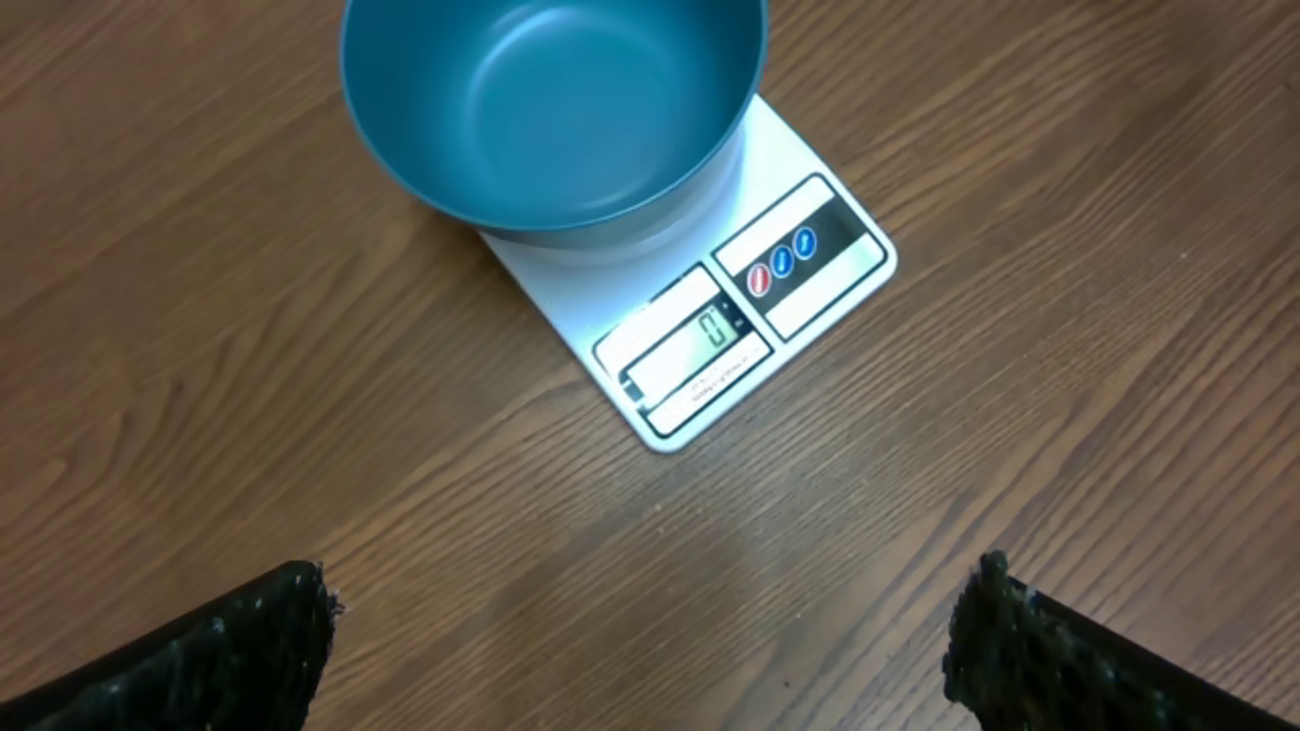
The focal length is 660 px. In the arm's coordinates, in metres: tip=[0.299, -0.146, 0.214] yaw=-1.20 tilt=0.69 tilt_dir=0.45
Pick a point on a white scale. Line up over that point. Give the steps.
White scale: at (683, 311)
Going straight down, the gripper lands at: (678, 546)
Offset right in the picture ~ 0.002 m
Offset up in the picture ~ 0.108 m
Picture right, in the arm's axes = (cos(yaw), sin(yaw)) = (cos(-1.20), sin(-1.20)) = (0.362, -0.932)
Picture up, in the arm's axes = (-sin(yaw), cos(yaw)) = (0.932, 0.362)
Move = offset right * picture right + offset up * picture up = 0.002 * (0.362, -0.932) + 0.108 * (0.932, 0.362) = (0.101, 0.037) m
Target = tip + move = (0.299, -0.146) + (0.101, 0.037) = (0.400, -0.109) m
Distance to move = sqrt(0.101**2 + 0.037**2) = 0.108 m
Already lined up (within 0.02 m)? 0.108 >= 0.02, so no
